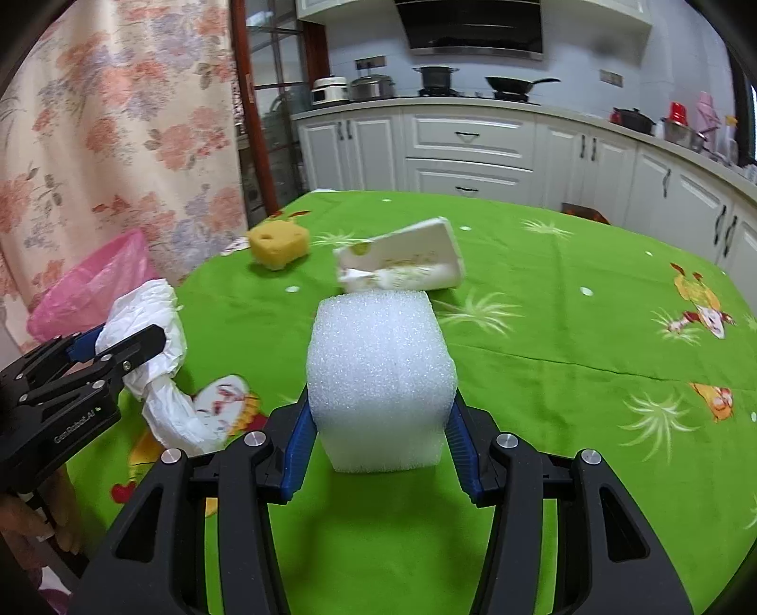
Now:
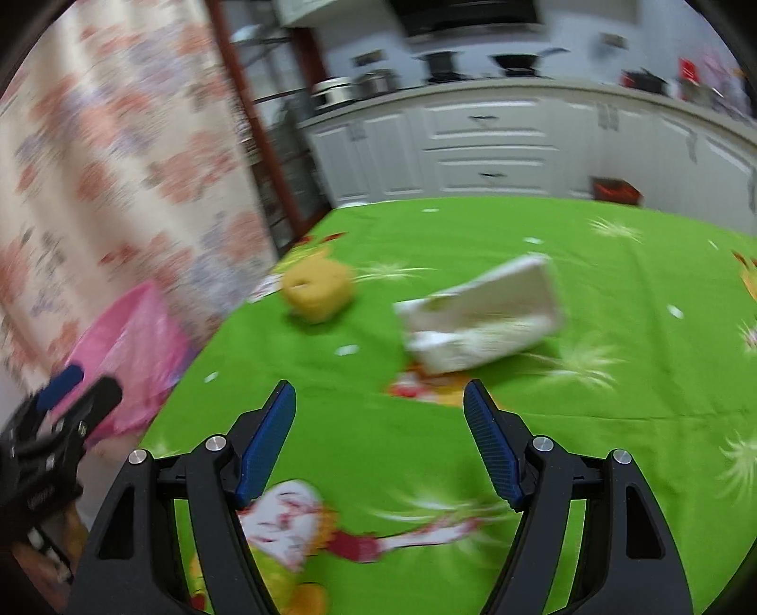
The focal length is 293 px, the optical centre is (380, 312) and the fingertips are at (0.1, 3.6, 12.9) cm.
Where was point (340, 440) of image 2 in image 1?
[272, 347]
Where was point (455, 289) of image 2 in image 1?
[375, 238]
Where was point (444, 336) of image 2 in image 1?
[362, 273]
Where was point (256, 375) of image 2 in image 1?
[215, 304]
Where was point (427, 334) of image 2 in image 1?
[350, 271]
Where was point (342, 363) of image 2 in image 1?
[286, 297]
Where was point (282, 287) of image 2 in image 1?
[250, 242]
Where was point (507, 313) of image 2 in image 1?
[417, 261]
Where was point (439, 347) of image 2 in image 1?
[356, 279]
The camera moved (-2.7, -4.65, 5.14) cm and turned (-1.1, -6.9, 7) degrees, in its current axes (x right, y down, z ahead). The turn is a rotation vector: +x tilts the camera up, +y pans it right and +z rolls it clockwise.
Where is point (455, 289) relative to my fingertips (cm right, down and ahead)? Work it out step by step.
Match in image 1: (375, 238)
Lens distortion: small
Corrected for the turn = (375, 238) rotated by (1.1, 6.9, -7) degrees = (401, 231)
Shift in y = 231 - 289 = -58 px
Pixels from centre = 231 - 312 = -81 px
Depth = (focal length * move down - pixels from centre * move ahead) / shift = (293 * (-4.65) - (-81) * 5.14) / (-58) = (-1362.45 - (-416.34)) / (-58) = -946.11 / (-58) = 16.3 cm
Right of the camera = (x - centre x) * depth / focal length = (455 - 380) * 16.3 / 293 = 4.2 cm
Down from the camera = (y - centre y) * depth / focal length = (289 - 312) * 16.3 / 293 = -1.3 cm
Offset = (right, down, depth) - fingertips = (4.2, -1.3, 16.3) - (0.1, 3.6, 12.9) = (4.1, -4.9, 3.4) cm
Between the fingers? no
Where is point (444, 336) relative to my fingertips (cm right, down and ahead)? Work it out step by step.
Match in image 1: (362, 273)
Lens distortion: small
Corrected for the turn = (362, 273) rotated by (1.1, 6.9, -7) degrees = (392, 268)
Shift in y = 268 - 336 = -68 px
Pixels from centre = 268 - 312 = -44 px
Depth = (focal length * move down - pixels from centre * move ahead) / shift = (293 * (-4.65) - (-44) * 5.14) / (-68) = (-1362.45 - (-226.16)) / (-68) = -1136.29 / (-68) = 16.7 cm
Right of the camera = (x - centre x) * depth / focal length = (444 - 380) * 16.7 / 293 = 3.6 cm
Down from the camera = (y - centre y) * depth / focal length = (336 - 312) * 16.7 / 293 = 1.4 cm
Offset = (right, down, depth) - fingertips = (3.6, 1.4, 16.7) - (0.1, 3.6, 12.9) = (3.5, -2.2, 3.8) cm
Between the fingers? no
